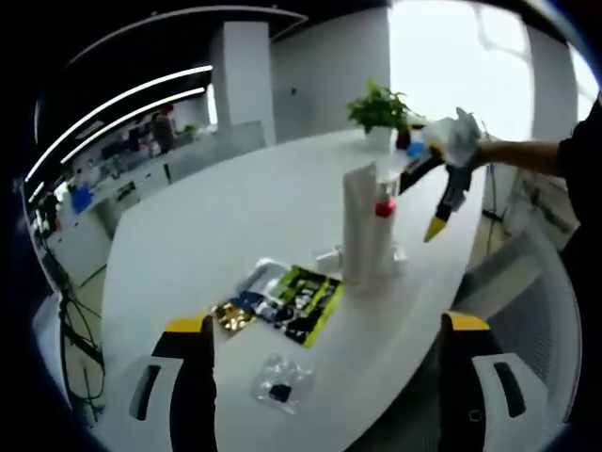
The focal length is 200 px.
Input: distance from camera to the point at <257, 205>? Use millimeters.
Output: Its depth is about 523mm.
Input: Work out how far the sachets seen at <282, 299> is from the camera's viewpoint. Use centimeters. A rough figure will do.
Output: Depth: 28cm.
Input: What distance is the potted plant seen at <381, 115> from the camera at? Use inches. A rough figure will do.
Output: 32in from the camera.
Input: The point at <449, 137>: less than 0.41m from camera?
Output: Yes.
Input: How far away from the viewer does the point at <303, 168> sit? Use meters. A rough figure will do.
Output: Approximately 0.75m.
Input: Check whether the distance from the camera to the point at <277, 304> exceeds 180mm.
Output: Yes.
